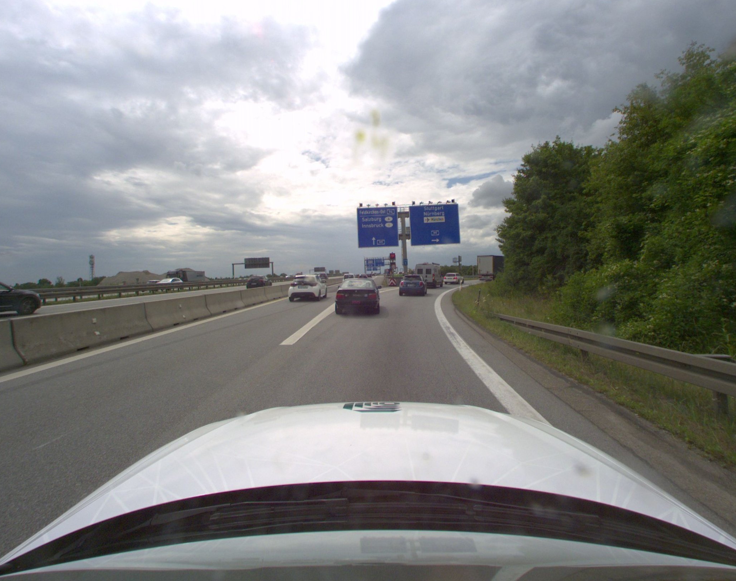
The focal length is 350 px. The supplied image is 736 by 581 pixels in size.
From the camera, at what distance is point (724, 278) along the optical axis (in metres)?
7.04

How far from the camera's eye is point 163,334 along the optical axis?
9275 millimetres

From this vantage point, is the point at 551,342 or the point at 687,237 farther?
the point at 687,237

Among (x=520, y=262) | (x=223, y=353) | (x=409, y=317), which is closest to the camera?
(x=223, y=353)

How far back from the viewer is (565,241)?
16.5 metres

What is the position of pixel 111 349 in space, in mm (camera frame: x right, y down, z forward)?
(-5514, 1232, 7474)

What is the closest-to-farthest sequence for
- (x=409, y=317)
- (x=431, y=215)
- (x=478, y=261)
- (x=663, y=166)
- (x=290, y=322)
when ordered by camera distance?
(x=663, y=166) → (x=290, y=322) → (x=409, y=317) → (x=431, y=215) → (x=478, y=261)

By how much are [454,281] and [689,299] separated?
125 ft

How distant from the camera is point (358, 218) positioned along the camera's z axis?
48.4 meters

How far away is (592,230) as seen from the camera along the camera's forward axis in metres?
14.0

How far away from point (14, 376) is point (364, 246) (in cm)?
4393

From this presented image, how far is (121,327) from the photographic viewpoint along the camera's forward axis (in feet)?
28.4

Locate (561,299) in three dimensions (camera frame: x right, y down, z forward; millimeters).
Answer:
(7010, 304, 12612)

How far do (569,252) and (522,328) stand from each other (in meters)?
9.90

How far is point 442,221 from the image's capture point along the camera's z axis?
4833cm

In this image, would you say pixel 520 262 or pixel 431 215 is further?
pixel 431 215

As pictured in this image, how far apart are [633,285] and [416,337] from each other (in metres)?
6.08

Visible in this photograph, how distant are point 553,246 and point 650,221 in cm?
698

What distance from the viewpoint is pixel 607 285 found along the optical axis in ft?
32.0

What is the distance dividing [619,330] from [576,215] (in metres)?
11.0

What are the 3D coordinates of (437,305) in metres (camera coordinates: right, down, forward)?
(3.21, 0.67, 16.19)

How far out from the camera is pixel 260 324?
10.8m

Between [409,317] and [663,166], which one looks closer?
[663,166]
